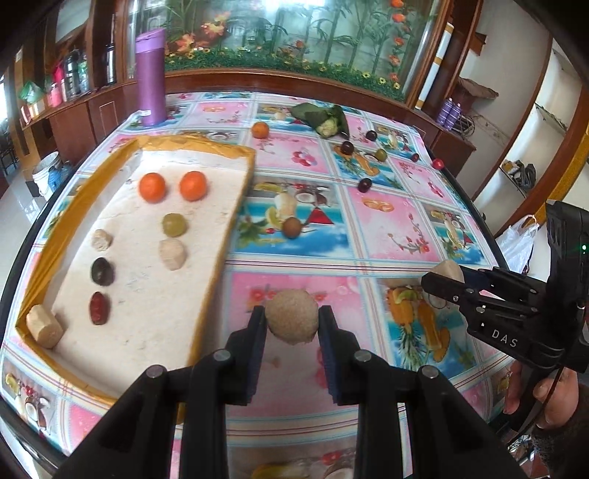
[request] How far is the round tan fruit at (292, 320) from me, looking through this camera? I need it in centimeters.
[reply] 11.1
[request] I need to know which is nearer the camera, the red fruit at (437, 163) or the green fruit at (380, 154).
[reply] green fruit
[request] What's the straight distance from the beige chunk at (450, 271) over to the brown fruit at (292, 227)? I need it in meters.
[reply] 0.157
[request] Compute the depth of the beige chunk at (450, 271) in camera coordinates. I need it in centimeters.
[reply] 16.2
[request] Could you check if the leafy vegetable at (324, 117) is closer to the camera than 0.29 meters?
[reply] No.
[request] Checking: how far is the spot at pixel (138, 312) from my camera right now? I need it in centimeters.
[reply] 15.7
